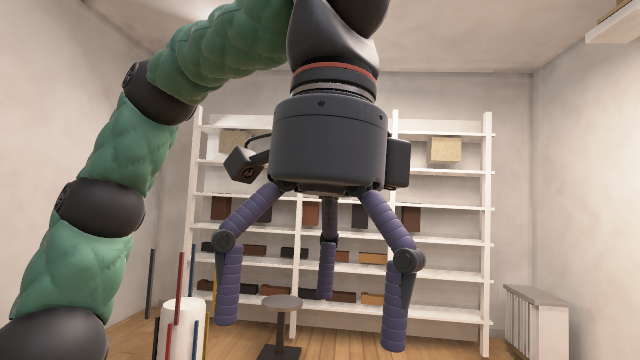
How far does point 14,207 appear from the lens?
2131mm

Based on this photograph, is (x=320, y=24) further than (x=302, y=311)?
No

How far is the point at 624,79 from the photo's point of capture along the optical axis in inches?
89.78

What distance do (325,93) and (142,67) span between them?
355 millimetres

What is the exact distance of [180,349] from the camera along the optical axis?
6.712 feet

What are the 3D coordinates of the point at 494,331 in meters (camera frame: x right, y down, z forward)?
(1.890, 1.641, 3.287)

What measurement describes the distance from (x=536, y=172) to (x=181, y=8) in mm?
3869

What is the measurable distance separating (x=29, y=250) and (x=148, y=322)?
55.57 inches

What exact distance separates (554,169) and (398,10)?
2.186m

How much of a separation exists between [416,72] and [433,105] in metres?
0.443

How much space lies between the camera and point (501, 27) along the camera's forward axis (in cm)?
263.0

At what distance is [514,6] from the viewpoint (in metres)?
2.352

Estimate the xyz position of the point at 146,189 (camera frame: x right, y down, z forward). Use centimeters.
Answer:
(-25.8, 1.4, 45.2)

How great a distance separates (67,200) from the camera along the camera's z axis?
39.2 cm

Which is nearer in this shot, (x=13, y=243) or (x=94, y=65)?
(x=13, y=243)

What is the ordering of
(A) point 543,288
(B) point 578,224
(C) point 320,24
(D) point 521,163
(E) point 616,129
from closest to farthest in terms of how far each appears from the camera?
(C) point 320,24, (E) point 616,129, (B) point 578,224, (A) point 543,288, (D) point 521,163

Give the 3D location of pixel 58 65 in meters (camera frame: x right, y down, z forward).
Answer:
(-2.069, -0.906, 2.401)

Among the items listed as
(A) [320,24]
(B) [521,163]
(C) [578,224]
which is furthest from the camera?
(B) [521,163]

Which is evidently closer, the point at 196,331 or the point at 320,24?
the point at 320,24

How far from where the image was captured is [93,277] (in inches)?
14.94

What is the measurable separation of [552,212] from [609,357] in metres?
1.253

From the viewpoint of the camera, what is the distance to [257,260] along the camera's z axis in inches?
122.07

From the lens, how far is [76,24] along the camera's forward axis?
2539mm
